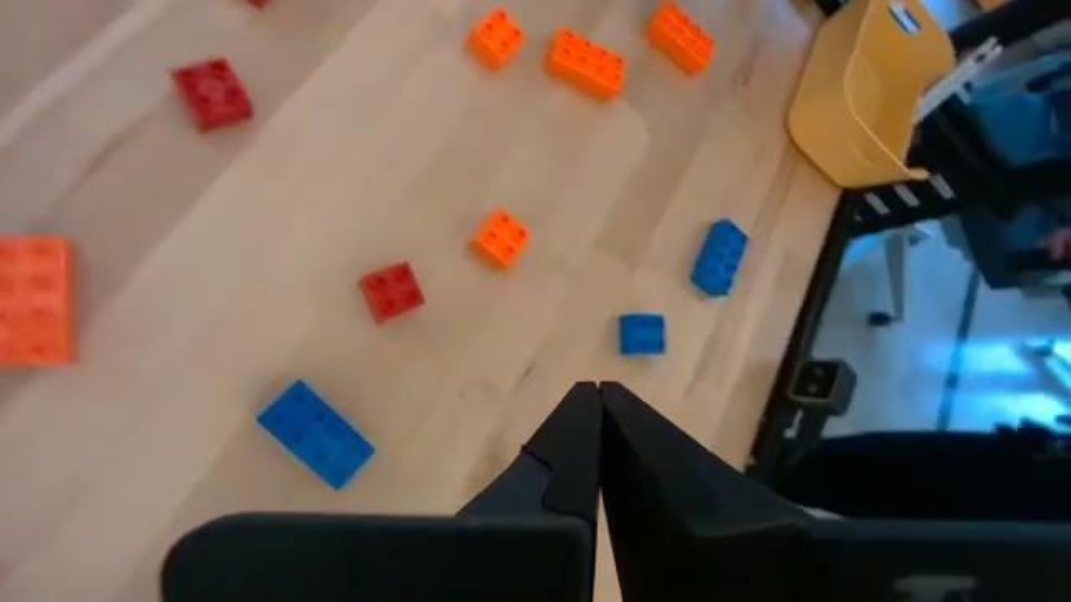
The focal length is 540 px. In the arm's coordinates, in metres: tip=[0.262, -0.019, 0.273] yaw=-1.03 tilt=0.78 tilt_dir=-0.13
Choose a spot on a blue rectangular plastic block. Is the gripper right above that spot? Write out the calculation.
Blue rectangular plastic block: at (298, 418)
Where the gripper would land: (335, 423)
Offset right in the picture ≈ -0.021 m
Offset up in the picture ≈ 0.002 m
Picture right, in the arm's axes = (cos(yaw), sin(yaw)) = (cos(-1.03), sin(-1.03)) = (0.515, -0.857)
Picture up, in the arm's axes = (-sin(yaw), cos(yaw)) = (0.857, 0.515)
Move = offset right × picture right + offset up × picture up = -0.021 × (0.515, -0.857) + 0.002 × (0.857, 0.515) = (-0.009, 0.019) m
Goal = tip + move = (0.262, -0.019) + (-0.009, 0.019) = (0.253, 0.000) m
Distance to move = √((-0.009)² + 0.019²) = 0.021 m
Lined up (within 0.02 m)? 0.021 ≥ 0.02, so no
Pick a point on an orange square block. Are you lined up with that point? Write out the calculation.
Orange square block: at (35, 256)
Where the gripper would land: (335, 423)
Offset right in the picture ≈ -0.149 m
Offset up in the picture ≈ 0.079 m
Picture right, in the arm's axes = (cos(yaw), sin(yaw)) = (cos(-1.03), sin(-1.03)) = (0.515, -0.857)
Picture up, in the arm's axes = (-sin(yaw), cos(yaw)) = (0.857, 0.515)
Move = offset right × picture right + offset up × picture up = -0.149 × (0.515, -0.857) + 0.079 × (0.857, 0.515) = (-0.009, 0.168) m
Goal = tip + move = (0.262, -0.019) + (-0.009, 0.168) = (0.253, 0.149) m
Distance to move = √((-0.009)² + 0.168²) = 0.168 m
Lined up (within 0.02 m)? 0.168 ≥ 0.02, so no
